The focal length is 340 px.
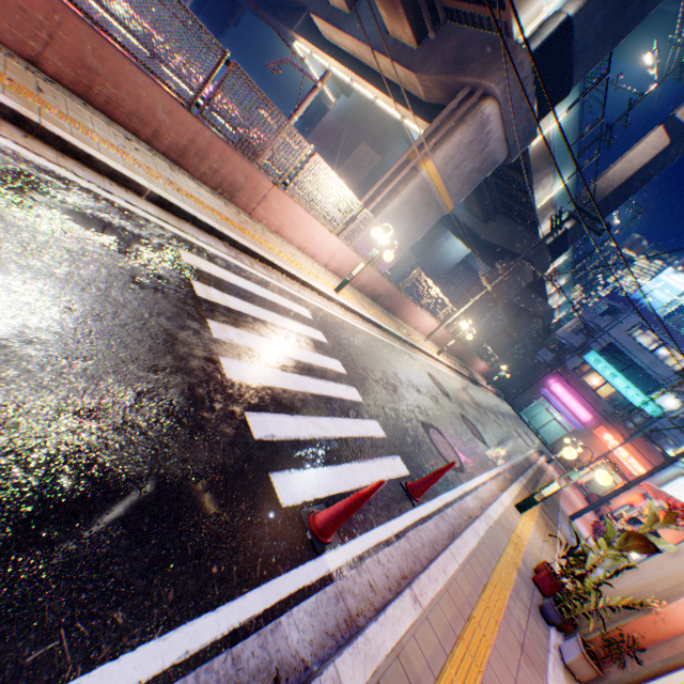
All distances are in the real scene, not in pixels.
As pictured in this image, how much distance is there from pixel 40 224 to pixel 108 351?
1616 millimetres

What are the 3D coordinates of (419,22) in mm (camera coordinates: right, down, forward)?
(2882, -11864, 12719)

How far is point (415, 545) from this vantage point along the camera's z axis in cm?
434

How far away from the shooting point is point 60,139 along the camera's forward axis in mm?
4426

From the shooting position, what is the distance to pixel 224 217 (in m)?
7.18

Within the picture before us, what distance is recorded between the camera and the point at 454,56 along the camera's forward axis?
40.3ft

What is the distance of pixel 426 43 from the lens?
13.1m

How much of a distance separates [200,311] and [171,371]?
4.31 ft

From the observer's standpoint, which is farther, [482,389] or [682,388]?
[482,389]

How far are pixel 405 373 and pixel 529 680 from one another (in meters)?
7.43

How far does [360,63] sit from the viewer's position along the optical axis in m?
17.0

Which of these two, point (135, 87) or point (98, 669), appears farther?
point (135, 87)

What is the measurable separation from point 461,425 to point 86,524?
11.1 m

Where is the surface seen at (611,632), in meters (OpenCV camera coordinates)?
(3.72, 4.00, 4.71)

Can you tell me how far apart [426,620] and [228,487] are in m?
2.28

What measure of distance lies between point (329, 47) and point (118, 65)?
17691mm

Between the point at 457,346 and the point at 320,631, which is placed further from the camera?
the point at 457,346

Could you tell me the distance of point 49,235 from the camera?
3.35 meters

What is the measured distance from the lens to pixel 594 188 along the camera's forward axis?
22.0 metres

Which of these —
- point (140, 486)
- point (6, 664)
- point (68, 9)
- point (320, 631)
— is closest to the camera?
point (6, 664)

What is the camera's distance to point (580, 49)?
12.0 metres

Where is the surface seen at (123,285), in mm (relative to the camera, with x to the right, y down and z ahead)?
(-2329, -598, 3645)

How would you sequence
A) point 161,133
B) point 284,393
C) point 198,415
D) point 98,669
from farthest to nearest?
point 161,133, point 284,393, point 198,415, point 98,669
